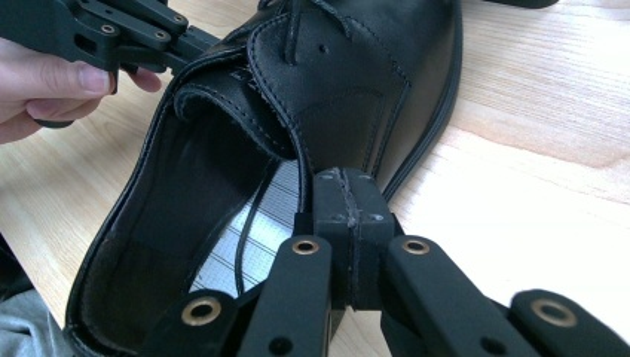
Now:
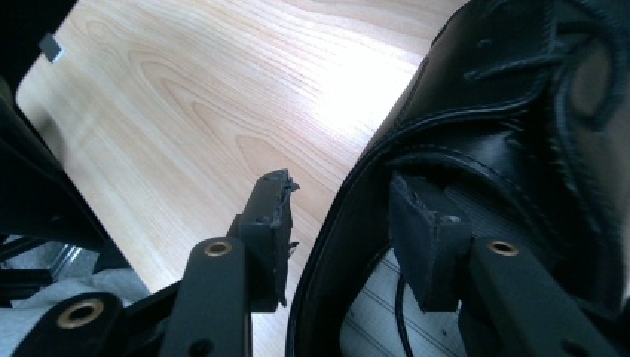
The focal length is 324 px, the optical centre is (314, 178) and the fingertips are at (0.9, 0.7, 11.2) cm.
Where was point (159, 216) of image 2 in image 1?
[63, 226]
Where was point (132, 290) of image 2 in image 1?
[36, 312]
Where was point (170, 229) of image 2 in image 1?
[70, 237]
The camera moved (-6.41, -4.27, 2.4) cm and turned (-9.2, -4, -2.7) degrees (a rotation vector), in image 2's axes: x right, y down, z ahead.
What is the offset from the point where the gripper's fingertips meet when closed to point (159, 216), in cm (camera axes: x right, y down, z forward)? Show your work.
Same point in image 1: (63, 226)
Lens distortion: small
Without the rotation = (63, 226) rotated by (9.2, 4, 2.7) degrees = (98, 162)
Parallax in x = 98 - 159 = -61 px
Pixels from centre = 98 - 314 = -216 px
Depth = (focal length * move right - pixels from centre * move ahead) / parallax = (324 * (-6.41) - (-216) * 2.4) / (-61) = (-2076.84 - (-518.4)) / (-61) = -1558.44 / (-61) = 25.5 cm
Right of the camera = (x - centre x) * depth / focal length = (159 - 314) * 25.5 / 324 = -12.2 cm
Down from the camera = (y - centre y) * depth / focal length = (216 - 178) * 25.5 / 324 = 3.0 cm
Offset = (right, down, depth) - fingertips = (-12.2, 3.0, 25.5) - (0.9, 0.7, 11.2) = (-13.1, 2.3, 14.3) cm
Would closing now pinch that exact spot? no
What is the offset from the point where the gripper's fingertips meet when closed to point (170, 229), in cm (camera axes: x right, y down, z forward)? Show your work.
Same point in image 1: (70, 237)
Lens distortion: small
Without the rotation = (70, 237) rotated by (9.2, 4, 2.7) degrees = (105, 173)
Parallax in x = 105 - 170 = -65 px
Pixels from centre = 105 - 314 = -209 px
Depth = (focal length * move right - pixels from centre * move ahead) / parallax = (324 * (-6.41) - (-209) * 2.4) / (-65) = (-2076.84 - (-501.6)) / (-65) = -1575.24 / (-65) = 24.2 cm
Right of the camera = (x - centre x) * depth / focal length = (170 - 314) * 24.2 / 324 = -10.8 cm
Down from the camera = (y - centre y) * depth / focal length = (229 - 178) * 24.2 / 324 = 3.8 cm
Offset = (right, down, depth) - fingertips = (-10.8, 3.8, 24.2) - (0.9, 0.7, 11.2) = (-11.7, 3.1, 13.0) cm
Would closing now pinch that exact spot? no
